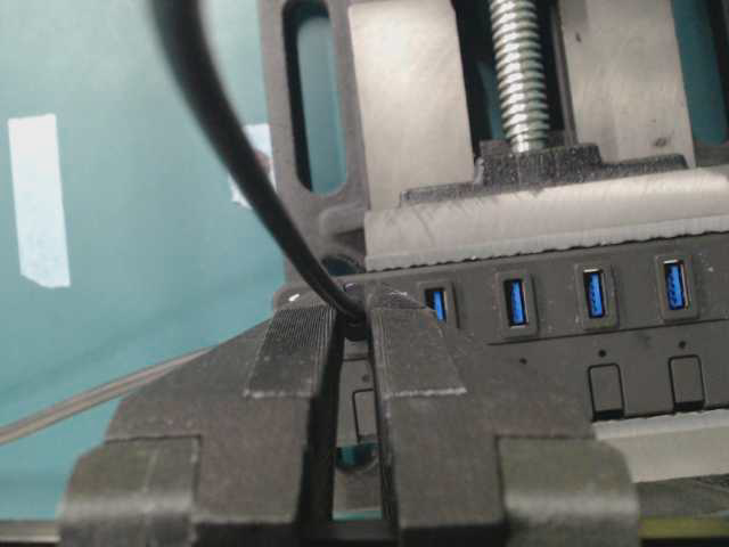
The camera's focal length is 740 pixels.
**i need the depth for pixel (x=693, y=486)
In centimetres, please. Digits only.**
19.6

**Report the depth value at pixel (x=496, y=84). In centimetres, please. Digits only.**
25.1

**What's the distance from my viewpoint to pixel (x=213, y=188), in centimetres? Digits only.**
26.0

**What's the camera depth reading for pixel (x=726, y=95), in centimetres? Digits only.**
24.7

**Find the distance between pixel (x=726, y=95) and pixel (x=496, y=84). In centimetres, please. Digits only.**
7.6

**Estimate depth: pixel (x=175, y=125). In centimetres, please. Digits only.**
26.3

